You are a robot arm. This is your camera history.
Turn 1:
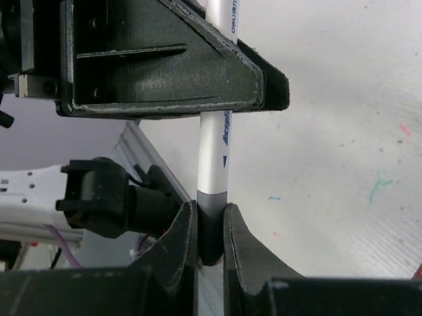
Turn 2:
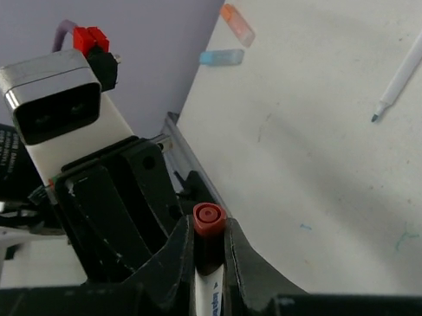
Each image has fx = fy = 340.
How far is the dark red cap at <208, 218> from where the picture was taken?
The camera sees the dark red cap at <208, 218> at a depth of 136mm.

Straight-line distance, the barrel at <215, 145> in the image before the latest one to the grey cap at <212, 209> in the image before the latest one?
Straight-line distance, the barrel at <215, 145> in the image before the latest one to the grey cap at <212, 209> in the image before the latest one: 26mm.

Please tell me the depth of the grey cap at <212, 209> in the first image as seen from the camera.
The camera is separated from the grey cap at <212, 209> in the first image by 136mm.

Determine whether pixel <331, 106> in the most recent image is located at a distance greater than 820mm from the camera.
no

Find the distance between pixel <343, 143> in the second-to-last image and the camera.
In camera coordinates, pixel <343, 143> in the second-to-last image has a depth of 304mm.

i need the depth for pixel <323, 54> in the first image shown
Pixel <323, 54> in the first image shown is at a depth of 349mm.

